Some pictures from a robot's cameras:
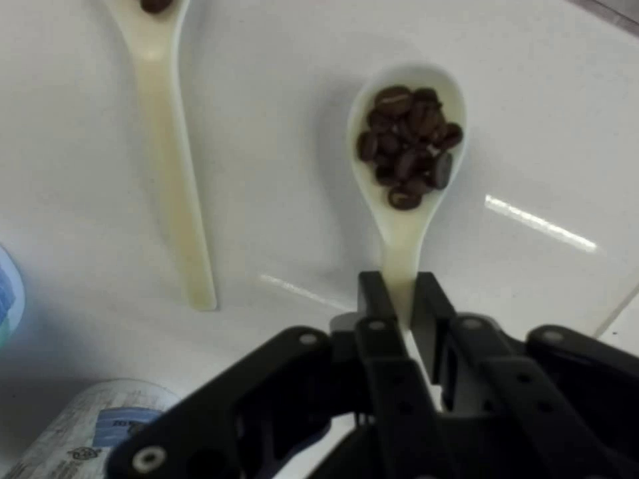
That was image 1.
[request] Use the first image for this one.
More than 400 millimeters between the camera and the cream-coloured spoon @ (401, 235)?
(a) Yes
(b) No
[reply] (b)
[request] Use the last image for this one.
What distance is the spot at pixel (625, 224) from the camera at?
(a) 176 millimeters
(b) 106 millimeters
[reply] (a)
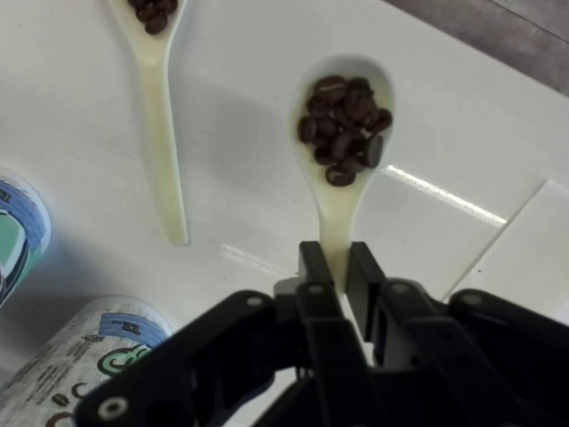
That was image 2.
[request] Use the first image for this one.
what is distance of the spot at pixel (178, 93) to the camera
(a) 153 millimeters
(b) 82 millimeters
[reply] (a)
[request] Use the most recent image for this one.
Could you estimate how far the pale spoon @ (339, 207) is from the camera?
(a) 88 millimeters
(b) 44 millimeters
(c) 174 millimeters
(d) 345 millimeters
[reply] (c)
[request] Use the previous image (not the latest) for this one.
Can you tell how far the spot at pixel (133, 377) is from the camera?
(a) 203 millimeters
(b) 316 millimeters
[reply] (a)
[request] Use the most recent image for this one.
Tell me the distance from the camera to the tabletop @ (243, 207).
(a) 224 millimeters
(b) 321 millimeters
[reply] (a)
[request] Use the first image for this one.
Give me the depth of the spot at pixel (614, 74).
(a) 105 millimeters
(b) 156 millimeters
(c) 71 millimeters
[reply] (b)
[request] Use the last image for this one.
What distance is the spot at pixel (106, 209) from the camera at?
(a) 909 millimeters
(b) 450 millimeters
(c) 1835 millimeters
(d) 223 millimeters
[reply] (d)
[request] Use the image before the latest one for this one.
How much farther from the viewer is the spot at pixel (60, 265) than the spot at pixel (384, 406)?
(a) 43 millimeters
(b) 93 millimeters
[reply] (b)
